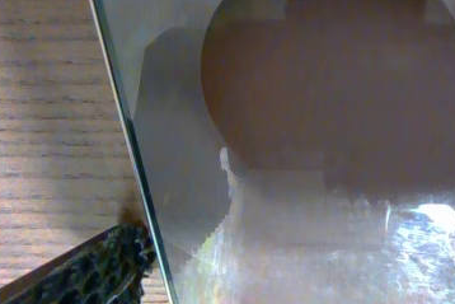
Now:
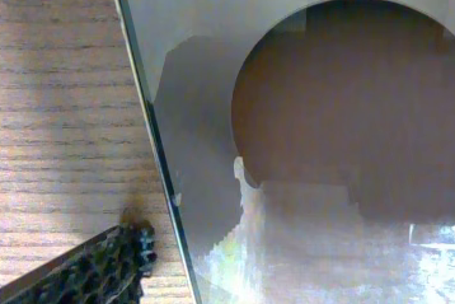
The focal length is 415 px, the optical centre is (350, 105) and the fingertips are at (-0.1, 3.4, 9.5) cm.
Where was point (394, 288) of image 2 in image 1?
[368, 254]
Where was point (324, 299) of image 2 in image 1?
[297, 267]
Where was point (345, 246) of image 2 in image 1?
[322, 217]
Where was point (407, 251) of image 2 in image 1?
[382, 216]
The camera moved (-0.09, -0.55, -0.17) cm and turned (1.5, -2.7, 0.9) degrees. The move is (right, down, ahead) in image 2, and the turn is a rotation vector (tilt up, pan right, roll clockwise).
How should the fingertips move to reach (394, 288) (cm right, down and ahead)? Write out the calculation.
In image 1: (368, 254)
Lens distortion: small
With the camera's turn undone = (368, 254) rotated by (-1.5, 2.7, -0.9) degrees = (390, 266)
Shift in y = 266 - 288 = -22 px
Pixels from centre = 266 - 105 = 161 px
Depth = (focal length × move down - pixels from centre × move ahead) / shift = (415 × (-0.55) - 161 × (-0.17)) / (-22) = (-228.25 - (-27.37)) / (-22) = -200.88 / (-22) = 9.1 cm
Right of the camera = (x - centre x) × depth / focal length = (394 - 350) × 9.1 / 415 = 1.0 cm
Down from the camera = (y - centre y) × depth / focal length = (288 - 105) × 9.1 / 415 = 4.0 cm
From the fingertips = (right, down, depth) - fingertips = (1.0, 4.0, 9.1) - (-0.1, 3.4, 9.5) = (1.1, 0.6, -0.4) cm
Between the fingers? yes
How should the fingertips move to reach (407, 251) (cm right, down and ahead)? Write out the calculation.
In image 1: (382, 216)
Lens distortion: small
With the camera's turn undone = (382, 216) rotated by (-1.5, 2.7, -0.9) degrees = (404, 228)
Shift in y = 228 - 251 = -23 px
Pixels from centre = 228 - 105 = 123 px
Depth = (focal length × move down - pixels from centre × move ahead) / shift = (415 × (-0.55) - 123 × (-0.17)) / (-23) = (-228.25 - (-20.91)) / (-23) = -207.34 / (-23) = 9.0 cm
Right of the camera = (x - centre x) × depth / focal length = (407 - 350) × 9.0 / 415 = 1.2 cm
Down from the camera = (y - centre y) × depth / focal length = (251 - 105) × 9.0 / 415 = 3.2 cm
From the fingertips = (right, down, depth) - fingertips = (1.2, 3.2, 9.0) - (-0.1, 3.4, 9.5) = (1.3, -0.2, -0.5) cm
Between the fingers? yes
